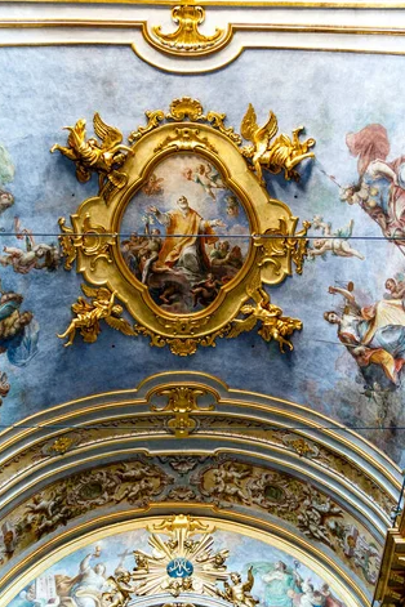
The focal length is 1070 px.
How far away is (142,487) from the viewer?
17137mm

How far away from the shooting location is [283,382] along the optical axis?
52.8ft

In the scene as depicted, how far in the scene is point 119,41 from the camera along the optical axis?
14349 millimetres

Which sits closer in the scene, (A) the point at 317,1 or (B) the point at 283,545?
(A) the point at 317,1

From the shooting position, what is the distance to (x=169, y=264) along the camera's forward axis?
15760mm

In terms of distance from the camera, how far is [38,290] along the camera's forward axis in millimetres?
15300

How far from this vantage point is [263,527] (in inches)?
670

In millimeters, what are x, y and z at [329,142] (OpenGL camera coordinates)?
(1732, 2198, -14693)

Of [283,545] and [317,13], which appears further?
[283,545]

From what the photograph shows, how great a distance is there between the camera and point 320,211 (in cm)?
1506

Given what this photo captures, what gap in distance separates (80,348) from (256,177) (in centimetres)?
362

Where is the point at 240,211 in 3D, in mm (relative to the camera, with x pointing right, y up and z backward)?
(545, 1312, -15404)

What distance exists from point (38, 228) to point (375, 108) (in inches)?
193

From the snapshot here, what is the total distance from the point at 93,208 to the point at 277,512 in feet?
18.7

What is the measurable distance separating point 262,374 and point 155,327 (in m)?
1.76

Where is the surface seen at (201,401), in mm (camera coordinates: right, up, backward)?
(-10, -1528, -16693)

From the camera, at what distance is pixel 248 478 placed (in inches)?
670

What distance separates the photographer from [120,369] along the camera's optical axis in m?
16.3

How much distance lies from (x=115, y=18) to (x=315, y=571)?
870 centimetres

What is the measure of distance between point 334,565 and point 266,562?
1.06 metres
